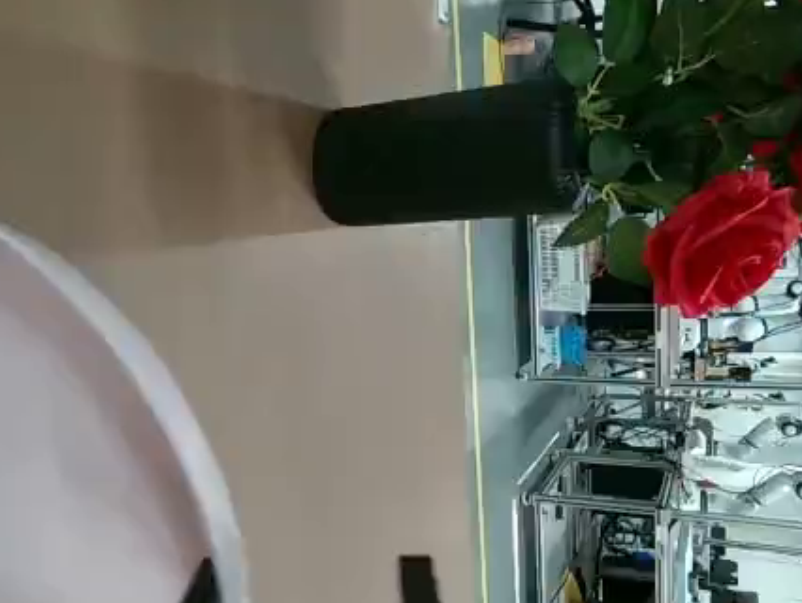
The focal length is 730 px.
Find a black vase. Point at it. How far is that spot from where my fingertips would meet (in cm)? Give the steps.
Where the fingertips would meet: at (323, 584), depth ≈ 15.6 cm
Black vase: at (488, 151), depth ≈ 49.9 cm
Ahead = object depth - fingertip depth = 49.9 - 15.6 = 34.3 cm
Right of the fingertips ≈ 9.4 cm
Down from the fingertips ≈ -17.6 cm
Straight-line distance = sqrt(ahead^2 + right^2 + down^2) = sqrt(34.3^2 + 9.4^2 + (-17.6)^2) = 39.7 cm
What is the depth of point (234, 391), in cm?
47.8
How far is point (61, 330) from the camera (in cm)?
14.5
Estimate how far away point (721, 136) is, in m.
0.470
